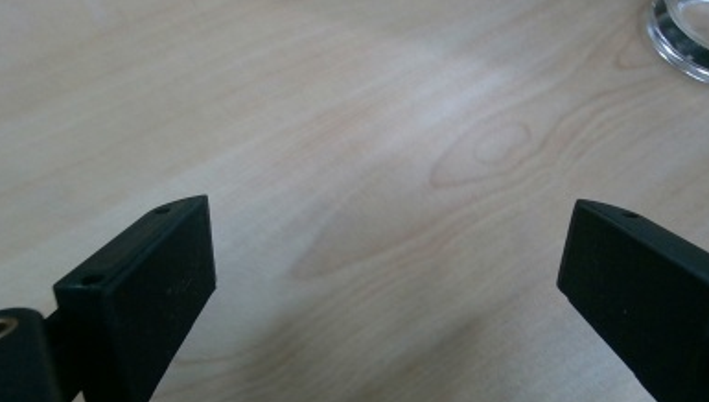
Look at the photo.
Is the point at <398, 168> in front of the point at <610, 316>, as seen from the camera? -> no
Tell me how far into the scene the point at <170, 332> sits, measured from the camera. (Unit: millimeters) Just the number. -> 78
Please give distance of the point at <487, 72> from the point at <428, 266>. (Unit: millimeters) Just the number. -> 87
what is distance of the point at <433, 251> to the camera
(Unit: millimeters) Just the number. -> 131
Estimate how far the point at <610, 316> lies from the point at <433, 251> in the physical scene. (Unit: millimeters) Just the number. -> 56
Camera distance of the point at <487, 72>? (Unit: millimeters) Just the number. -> 164
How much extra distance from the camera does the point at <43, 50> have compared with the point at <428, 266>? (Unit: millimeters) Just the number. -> 36
